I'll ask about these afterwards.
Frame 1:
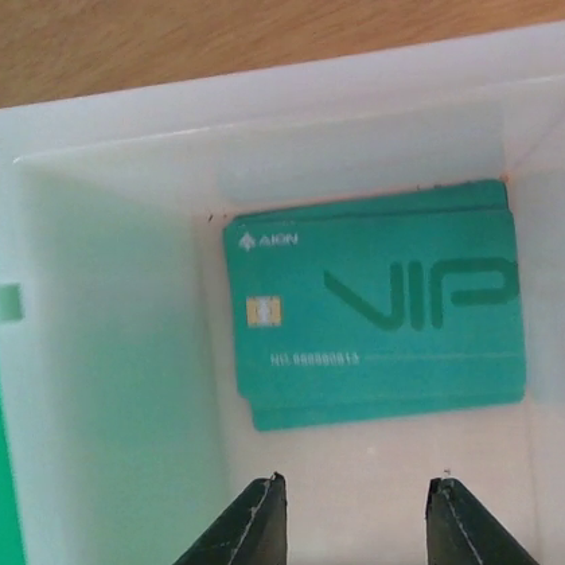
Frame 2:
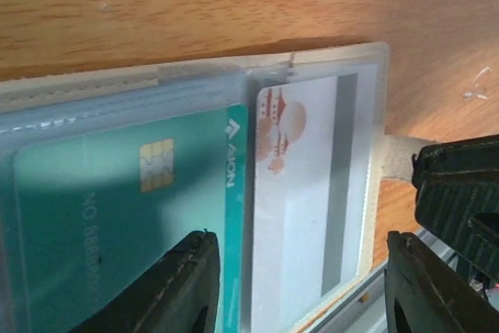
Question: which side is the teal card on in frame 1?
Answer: right

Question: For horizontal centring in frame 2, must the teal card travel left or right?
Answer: right

